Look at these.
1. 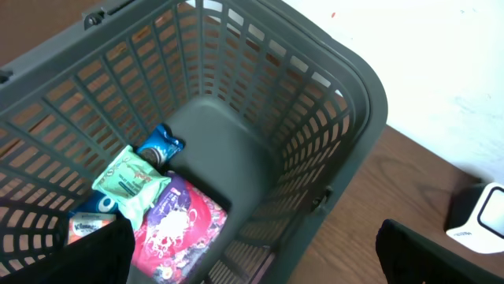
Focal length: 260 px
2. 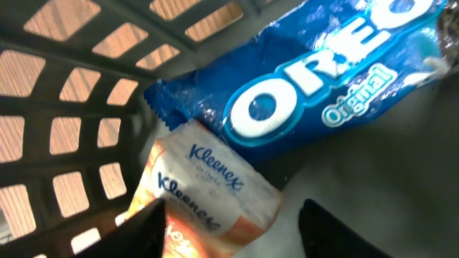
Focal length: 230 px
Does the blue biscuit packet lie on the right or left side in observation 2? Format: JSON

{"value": "right"}

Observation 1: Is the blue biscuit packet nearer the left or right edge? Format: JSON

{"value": "left"}

